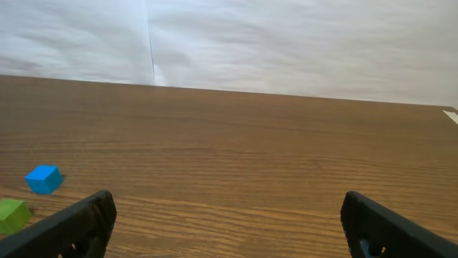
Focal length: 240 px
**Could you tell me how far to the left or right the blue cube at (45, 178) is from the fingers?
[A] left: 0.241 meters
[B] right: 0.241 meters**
[A]

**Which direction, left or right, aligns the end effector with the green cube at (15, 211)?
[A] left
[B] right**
[A]

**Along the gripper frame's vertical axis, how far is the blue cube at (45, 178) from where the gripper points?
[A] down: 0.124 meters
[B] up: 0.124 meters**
[A]

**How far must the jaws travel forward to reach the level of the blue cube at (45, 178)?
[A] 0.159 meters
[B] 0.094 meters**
[A]

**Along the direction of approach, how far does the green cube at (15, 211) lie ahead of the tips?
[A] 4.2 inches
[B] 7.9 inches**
[A]

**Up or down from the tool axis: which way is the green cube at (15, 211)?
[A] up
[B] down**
[B]

